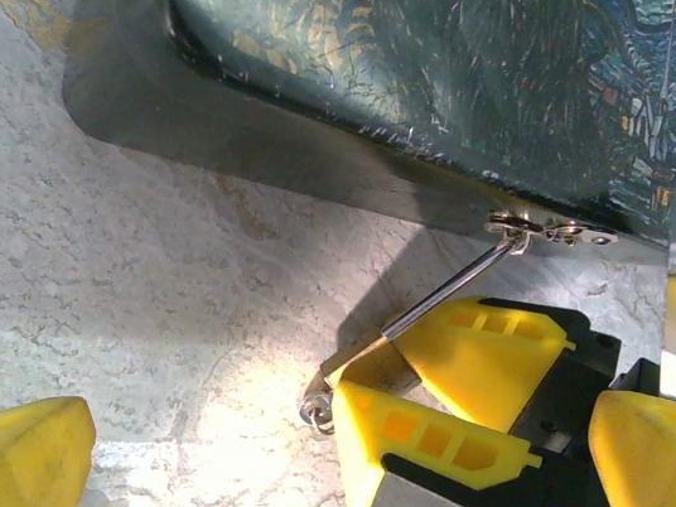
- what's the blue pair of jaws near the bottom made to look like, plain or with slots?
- the jaws are yellow, with slots
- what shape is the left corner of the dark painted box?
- smoothly rounded
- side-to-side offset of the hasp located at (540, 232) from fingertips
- 5.7 cm to the right
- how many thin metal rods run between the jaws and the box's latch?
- there is just one thin metal rod.
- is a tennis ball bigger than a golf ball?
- yes, a tennis ball is bigger than a golf ball.
